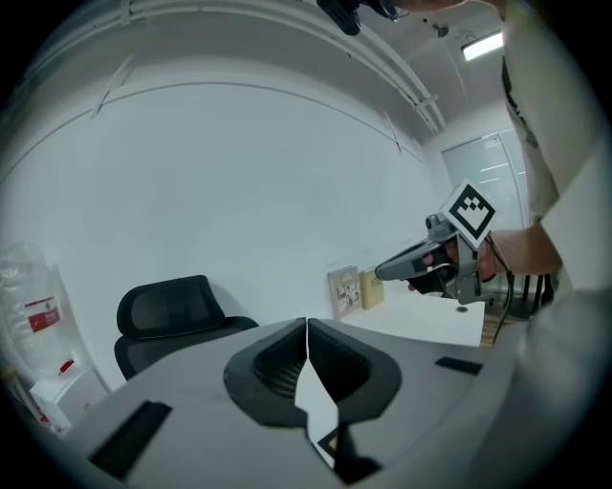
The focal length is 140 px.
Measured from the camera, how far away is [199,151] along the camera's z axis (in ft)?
1.541

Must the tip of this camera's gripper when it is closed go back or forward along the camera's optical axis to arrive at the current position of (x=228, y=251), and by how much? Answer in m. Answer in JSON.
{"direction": "forward", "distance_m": 0.402}

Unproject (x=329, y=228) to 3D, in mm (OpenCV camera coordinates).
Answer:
(125, -85, 732)

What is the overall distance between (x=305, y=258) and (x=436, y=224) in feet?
1.754

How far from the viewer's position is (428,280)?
0.190 m

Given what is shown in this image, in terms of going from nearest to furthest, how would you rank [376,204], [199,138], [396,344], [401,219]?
[396,344]
[199,138]
[376,204]
[401,219]

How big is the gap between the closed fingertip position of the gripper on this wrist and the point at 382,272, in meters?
0.148

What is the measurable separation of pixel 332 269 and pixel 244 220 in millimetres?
475

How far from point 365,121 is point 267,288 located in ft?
5.234

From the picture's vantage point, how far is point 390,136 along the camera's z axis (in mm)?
1256

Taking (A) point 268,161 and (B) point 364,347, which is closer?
(B) point 364,347

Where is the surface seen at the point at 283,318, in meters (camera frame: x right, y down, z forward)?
(-0.094, 0.321, 0.587)

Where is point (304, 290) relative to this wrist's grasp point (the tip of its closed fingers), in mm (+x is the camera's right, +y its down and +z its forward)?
(-11, 156, 533)

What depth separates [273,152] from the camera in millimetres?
625

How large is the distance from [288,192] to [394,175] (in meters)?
1.103

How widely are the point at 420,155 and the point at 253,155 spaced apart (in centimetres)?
256.4

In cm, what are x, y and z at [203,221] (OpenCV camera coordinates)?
(-38.4, -9.1, 47.7)

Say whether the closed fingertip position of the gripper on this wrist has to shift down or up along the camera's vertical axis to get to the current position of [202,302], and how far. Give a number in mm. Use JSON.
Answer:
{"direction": "down", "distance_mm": 121}

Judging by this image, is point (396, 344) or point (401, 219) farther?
point (401, 219)

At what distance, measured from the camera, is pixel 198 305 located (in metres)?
0.365

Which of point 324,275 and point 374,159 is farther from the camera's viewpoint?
point 374,159

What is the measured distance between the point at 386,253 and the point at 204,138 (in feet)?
4.121

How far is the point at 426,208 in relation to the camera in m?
1.475

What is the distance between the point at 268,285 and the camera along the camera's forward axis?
57.1 cm

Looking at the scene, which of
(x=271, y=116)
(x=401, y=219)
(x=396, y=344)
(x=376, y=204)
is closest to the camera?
(x=396, y=344)

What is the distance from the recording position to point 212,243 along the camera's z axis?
48.8cm

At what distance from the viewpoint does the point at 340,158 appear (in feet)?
2.703
